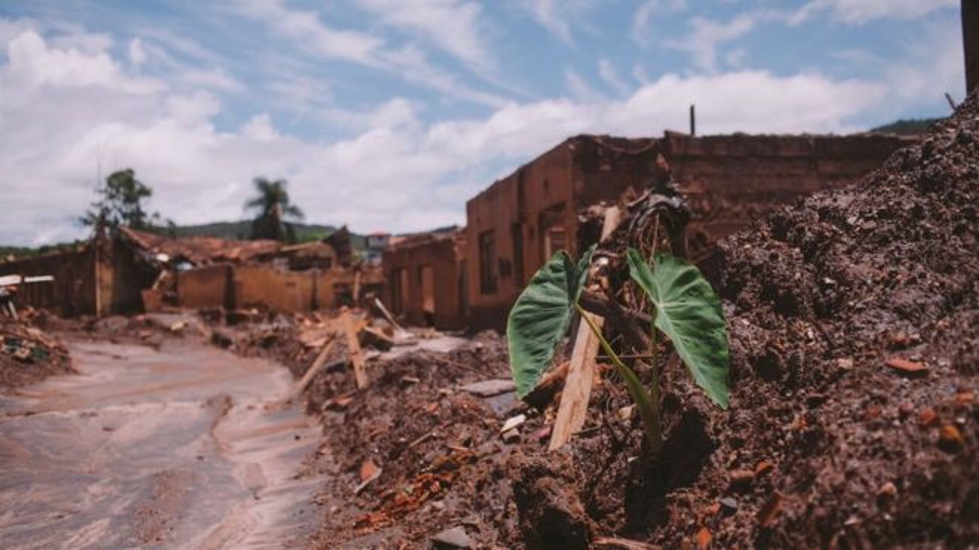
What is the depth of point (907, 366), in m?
3.090
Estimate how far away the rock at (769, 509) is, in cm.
292.3
